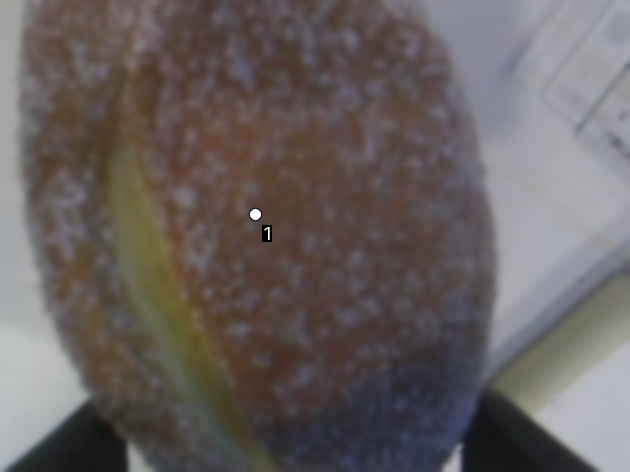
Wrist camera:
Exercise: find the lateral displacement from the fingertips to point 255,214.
Left 0.006 meters.
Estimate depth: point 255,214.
0.081 meters.
